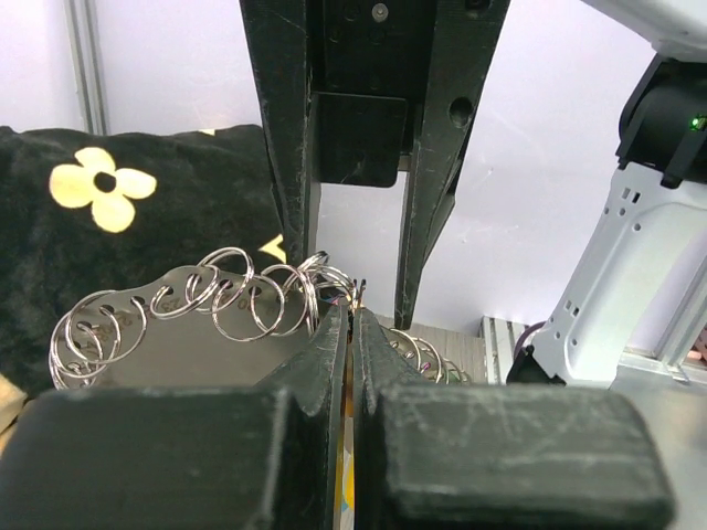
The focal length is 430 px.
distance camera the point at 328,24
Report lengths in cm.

I'd estimate 15.4 centimeters.

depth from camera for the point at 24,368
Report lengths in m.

The point at 24,368 sits about 0.389 meters away.

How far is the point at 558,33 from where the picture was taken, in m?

It's about 0.572 meters away.

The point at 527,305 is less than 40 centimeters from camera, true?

No

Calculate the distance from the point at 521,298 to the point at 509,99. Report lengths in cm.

Approximately 32.6 centimeters.

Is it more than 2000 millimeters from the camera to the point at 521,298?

No

